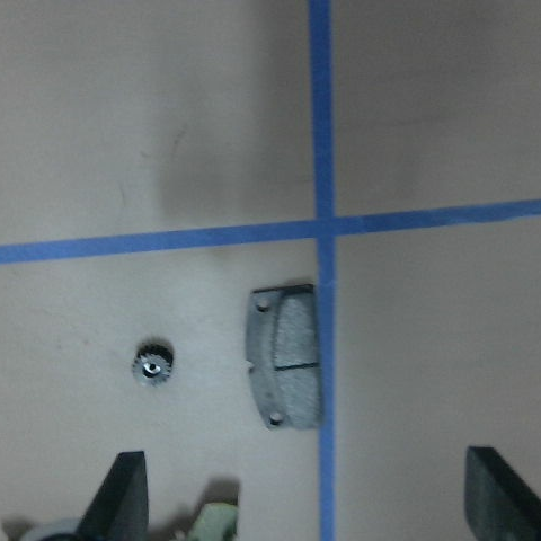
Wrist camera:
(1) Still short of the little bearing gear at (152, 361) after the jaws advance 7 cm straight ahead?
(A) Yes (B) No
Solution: (A) Yes
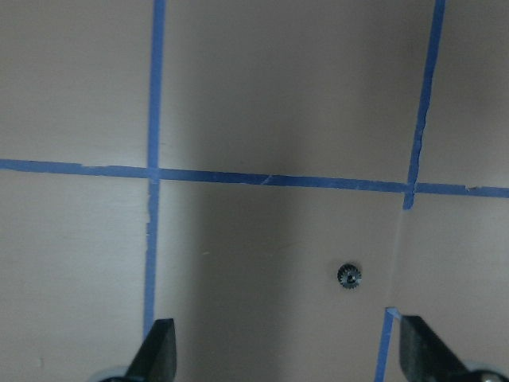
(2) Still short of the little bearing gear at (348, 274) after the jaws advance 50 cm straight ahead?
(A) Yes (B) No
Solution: (B) No
